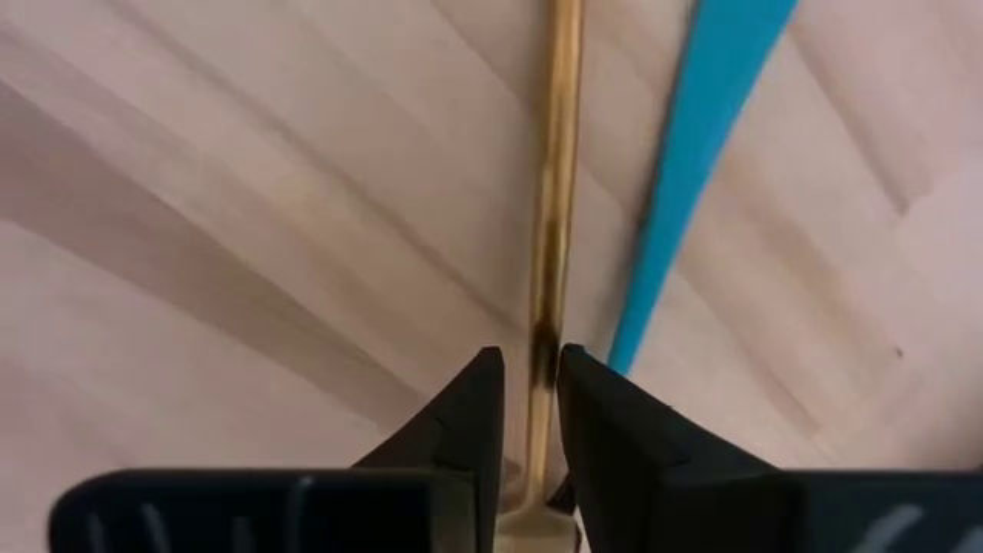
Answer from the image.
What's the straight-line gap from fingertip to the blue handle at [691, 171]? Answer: 0.057 meters
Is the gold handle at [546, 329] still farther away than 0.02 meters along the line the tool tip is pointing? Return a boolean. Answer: false
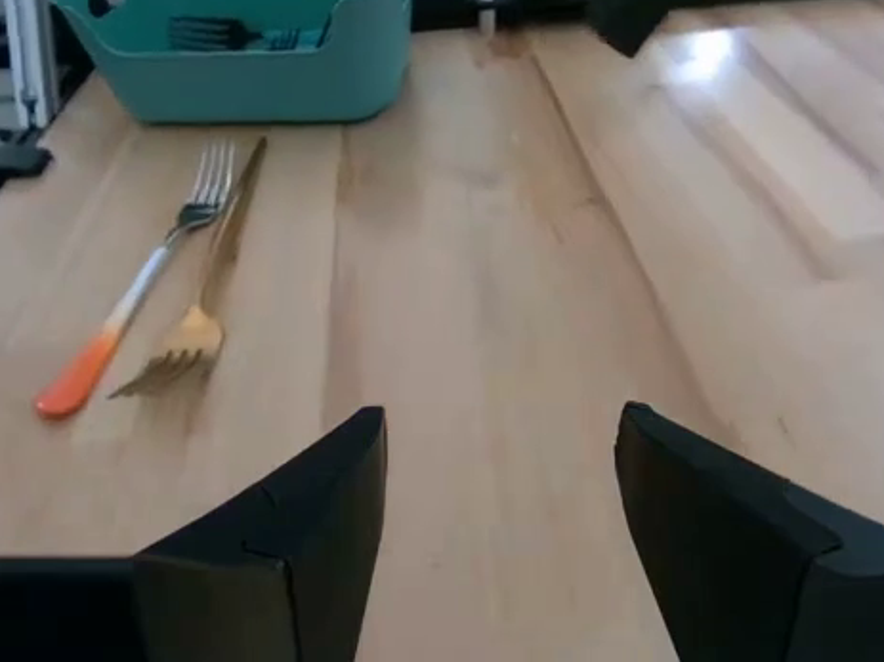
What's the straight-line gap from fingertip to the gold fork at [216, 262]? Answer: 0.225 meters
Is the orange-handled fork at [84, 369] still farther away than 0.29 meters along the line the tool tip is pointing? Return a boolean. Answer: false
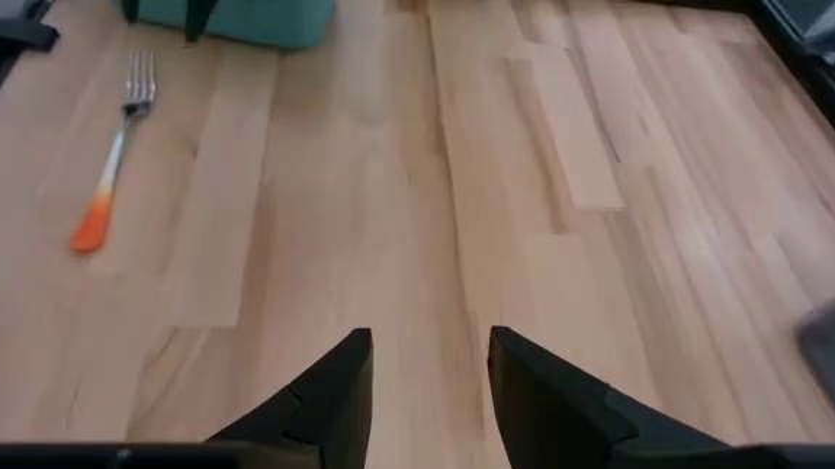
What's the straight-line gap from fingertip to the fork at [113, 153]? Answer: 0.310 meters
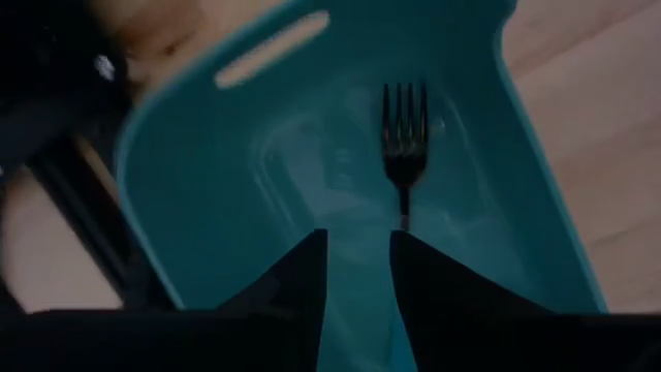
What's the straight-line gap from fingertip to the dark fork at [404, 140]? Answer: 0.081 meters
